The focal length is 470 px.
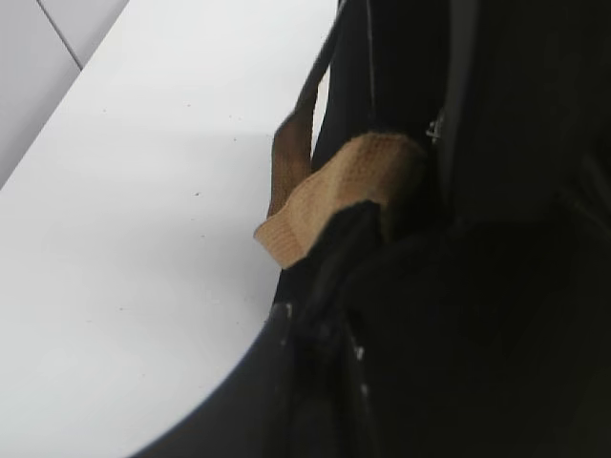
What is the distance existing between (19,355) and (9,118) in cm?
24.2

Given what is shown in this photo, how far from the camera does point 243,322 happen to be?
335 millimetres

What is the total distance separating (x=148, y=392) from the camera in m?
0.315

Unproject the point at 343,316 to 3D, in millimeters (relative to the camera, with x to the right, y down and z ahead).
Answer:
(8, 23, 106)

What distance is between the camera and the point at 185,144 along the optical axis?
0.433m

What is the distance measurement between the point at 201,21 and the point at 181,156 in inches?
7.61

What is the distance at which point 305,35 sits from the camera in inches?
19.68

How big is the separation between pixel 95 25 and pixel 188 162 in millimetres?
264

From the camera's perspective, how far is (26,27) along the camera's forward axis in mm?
461

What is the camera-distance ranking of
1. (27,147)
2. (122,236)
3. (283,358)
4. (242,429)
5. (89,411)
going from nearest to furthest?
(242,429) < (283,358) < (89,411) < (122,236) < (27,147)

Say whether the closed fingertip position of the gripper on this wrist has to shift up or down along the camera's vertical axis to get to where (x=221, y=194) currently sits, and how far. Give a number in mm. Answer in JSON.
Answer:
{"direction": "up", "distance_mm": 51}

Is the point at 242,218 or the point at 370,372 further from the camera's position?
the point at 242,218

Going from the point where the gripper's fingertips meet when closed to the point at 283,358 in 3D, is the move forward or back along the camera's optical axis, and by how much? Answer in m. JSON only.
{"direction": "back", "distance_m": 0.030}

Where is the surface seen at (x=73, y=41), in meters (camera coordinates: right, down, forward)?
(-0.261, -0.193, 0.523)

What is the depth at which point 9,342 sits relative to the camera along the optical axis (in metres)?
0.342

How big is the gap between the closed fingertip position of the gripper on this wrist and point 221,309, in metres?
0.234

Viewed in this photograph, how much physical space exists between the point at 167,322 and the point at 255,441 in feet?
0.969

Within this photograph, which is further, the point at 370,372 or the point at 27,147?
the point at 27,147

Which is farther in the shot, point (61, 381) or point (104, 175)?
point (104, 175)

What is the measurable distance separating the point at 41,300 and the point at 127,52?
28.3cm

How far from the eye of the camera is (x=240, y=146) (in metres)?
0.426

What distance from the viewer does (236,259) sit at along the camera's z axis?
36.4cm

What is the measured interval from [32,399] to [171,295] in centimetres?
11.0

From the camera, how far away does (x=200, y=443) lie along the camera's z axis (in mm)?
63

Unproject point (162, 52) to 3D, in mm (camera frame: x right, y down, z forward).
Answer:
(-156, -174, 504)

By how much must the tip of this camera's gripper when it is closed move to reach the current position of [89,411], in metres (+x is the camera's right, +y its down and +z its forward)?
(-0.146, 0.096, 0.190)

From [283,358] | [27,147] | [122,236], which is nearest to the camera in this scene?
[283,358]
